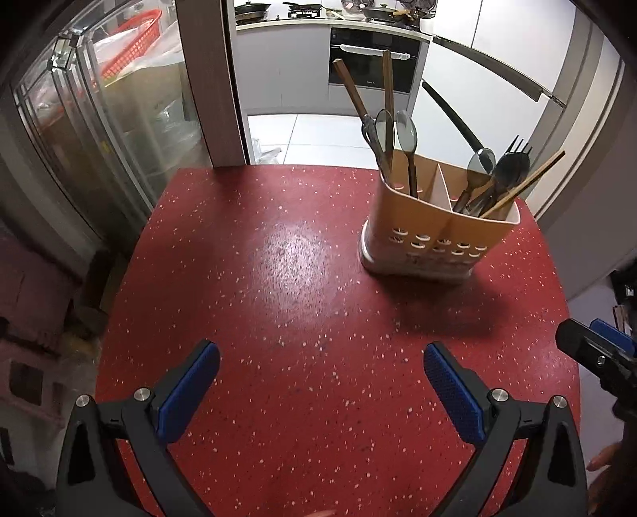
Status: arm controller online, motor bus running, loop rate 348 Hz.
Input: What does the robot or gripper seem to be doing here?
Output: It seems to be handling or sorting kitchen utensils in a divided holder.
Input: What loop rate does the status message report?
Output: The reported loop rate is 348 Hz.
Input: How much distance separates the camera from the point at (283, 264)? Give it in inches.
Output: around 12 inches
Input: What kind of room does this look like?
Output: It looks like a kitchen, with a stove and cabinets in the background.
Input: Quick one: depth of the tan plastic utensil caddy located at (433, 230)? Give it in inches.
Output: around 9 inches
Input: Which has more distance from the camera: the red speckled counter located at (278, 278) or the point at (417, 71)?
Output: the point at (417, 71)
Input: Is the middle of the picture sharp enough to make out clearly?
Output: Yes, it is fairly sharp.
